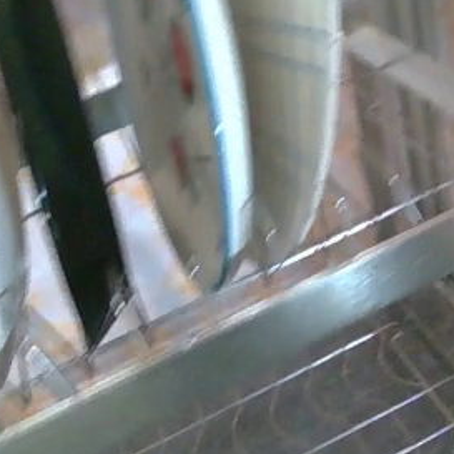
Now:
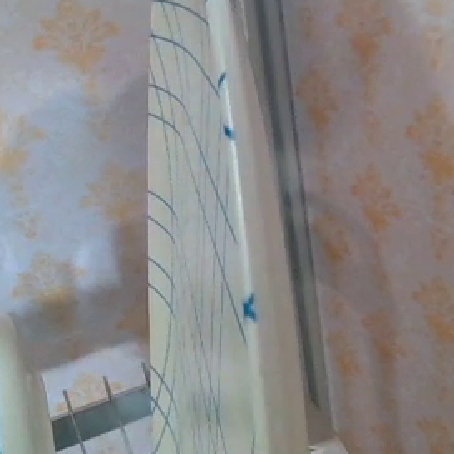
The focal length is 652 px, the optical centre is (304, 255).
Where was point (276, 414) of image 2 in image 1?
moved
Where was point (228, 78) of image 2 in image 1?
moved
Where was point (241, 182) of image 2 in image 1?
moved
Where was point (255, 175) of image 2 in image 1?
moved
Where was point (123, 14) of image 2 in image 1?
out of view
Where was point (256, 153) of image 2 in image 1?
moved
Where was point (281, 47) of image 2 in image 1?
out of view
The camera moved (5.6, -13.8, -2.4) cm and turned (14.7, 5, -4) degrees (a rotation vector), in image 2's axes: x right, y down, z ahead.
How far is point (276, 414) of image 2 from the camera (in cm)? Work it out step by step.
In image 1: it moved, so can't triangulate
Depth ≈ 6.4 cm
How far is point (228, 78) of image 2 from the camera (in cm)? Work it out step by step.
In image 1: it moved, so can't triangulate
Depth ≈ 7.4 cm
